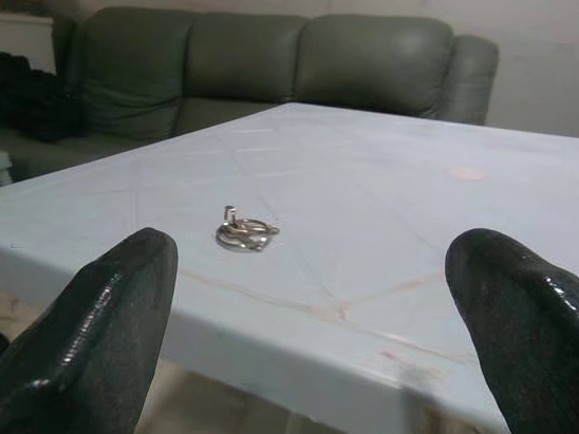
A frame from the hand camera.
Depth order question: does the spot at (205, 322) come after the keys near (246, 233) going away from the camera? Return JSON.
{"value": false}

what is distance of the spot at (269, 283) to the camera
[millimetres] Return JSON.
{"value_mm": 267}

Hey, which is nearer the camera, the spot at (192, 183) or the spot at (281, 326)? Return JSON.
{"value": "spot at (281, 326)"}

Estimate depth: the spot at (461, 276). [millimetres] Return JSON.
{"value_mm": 98}

